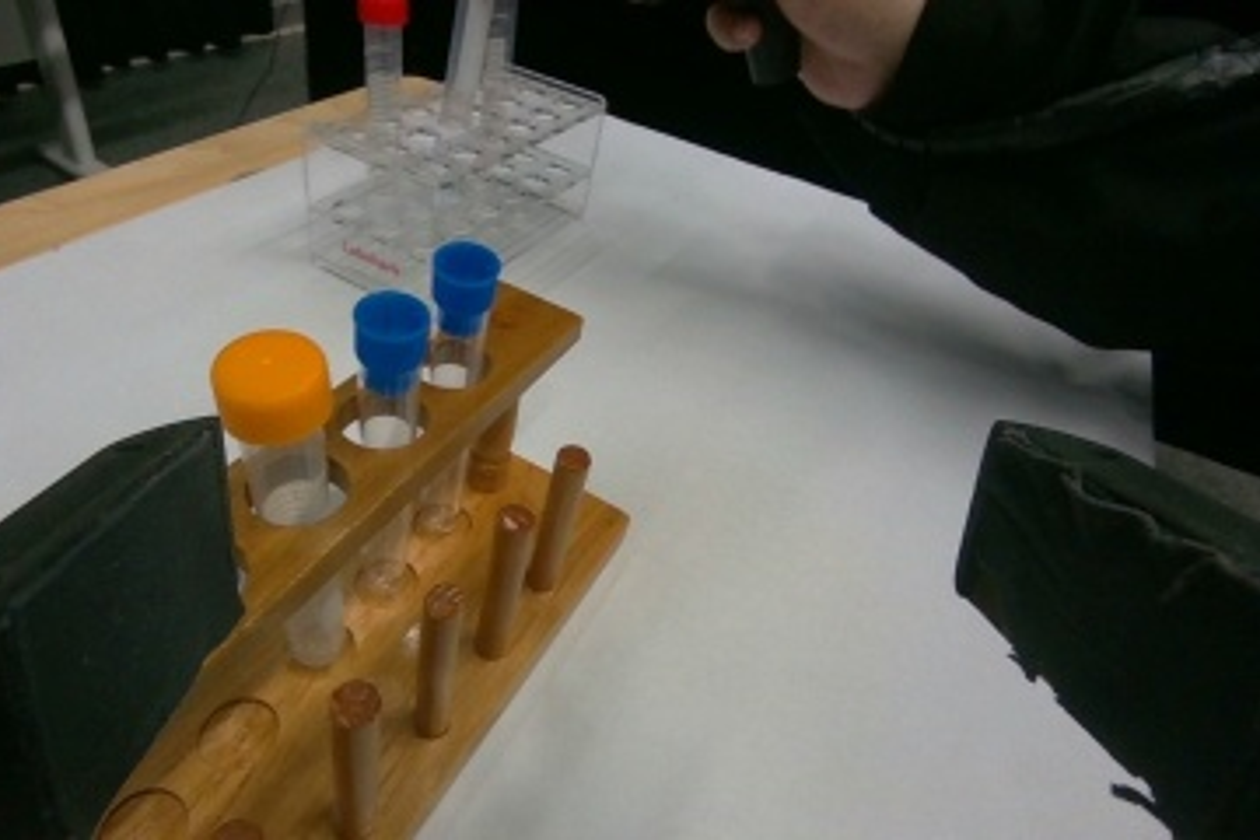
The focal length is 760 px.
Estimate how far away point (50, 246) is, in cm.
41.5
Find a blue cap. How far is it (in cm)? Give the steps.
Location: (467, 264)
Edges: (467, 243), (467, 334)
Apparent span = 334 - 243 = 91 px
True span ~ 2.2 cm
Depth = focal length * true span / apparent span = 760 * 2.2 / 91 = 18.4 cm
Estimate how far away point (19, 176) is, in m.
1.644
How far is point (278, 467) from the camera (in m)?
0.146
